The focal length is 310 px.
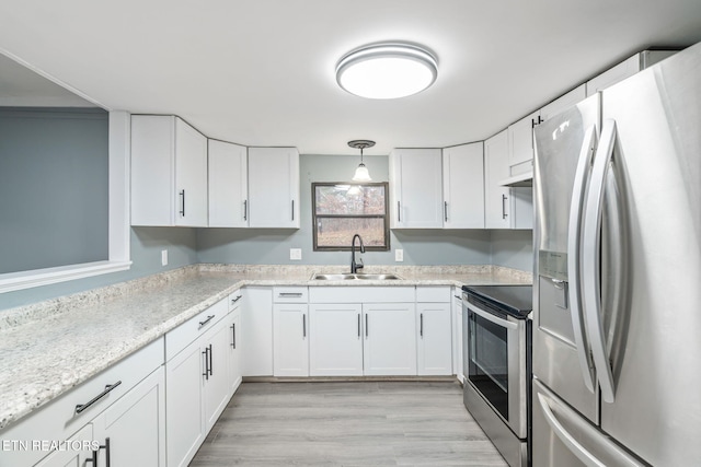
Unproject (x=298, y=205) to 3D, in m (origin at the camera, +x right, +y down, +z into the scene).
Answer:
(-0.53, -0.29, 3.13)

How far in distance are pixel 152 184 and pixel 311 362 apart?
1919 mm

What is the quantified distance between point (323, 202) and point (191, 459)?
2.38 metres

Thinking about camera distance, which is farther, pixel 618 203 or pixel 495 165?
pixel 495 165

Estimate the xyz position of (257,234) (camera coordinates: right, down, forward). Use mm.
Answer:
(-1003, 12, 3355)

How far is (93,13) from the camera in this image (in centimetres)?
119

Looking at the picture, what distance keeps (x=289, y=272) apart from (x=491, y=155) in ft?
7.47

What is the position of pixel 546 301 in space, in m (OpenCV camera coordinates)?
(0.78, 0.27, 1.23)

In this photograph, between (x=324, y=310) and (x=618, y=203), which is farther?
(x=324, y=310)

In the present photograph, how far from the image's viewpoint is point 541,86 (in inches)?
71.1

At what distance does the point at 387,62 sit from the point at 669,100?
1.02m

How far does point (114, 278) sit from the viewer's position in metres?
2.05

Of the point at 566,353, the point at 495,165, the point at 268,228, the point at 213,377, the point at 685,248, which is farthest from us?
the point at 268,228

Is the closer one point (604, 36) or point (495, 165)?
point (604, 36)

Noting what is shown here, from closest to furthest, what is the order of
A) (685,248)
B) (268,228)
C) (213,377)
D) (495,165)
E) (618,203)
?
(685,248) → (618,203) → (213,377) → (495,165) → (268,228)

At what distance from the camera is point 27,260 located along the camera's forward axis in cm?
233

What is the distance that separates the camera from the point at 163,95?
192 cm

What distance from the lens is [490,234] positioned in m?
3.34

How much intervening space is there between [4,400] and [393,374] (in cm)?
246

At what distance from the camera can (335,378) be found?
2.78 meters

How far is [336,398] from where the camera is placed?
8.18 feet

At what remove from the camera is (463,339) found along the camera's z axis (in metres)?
2.36

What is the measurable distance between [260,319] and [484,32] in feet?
8.45
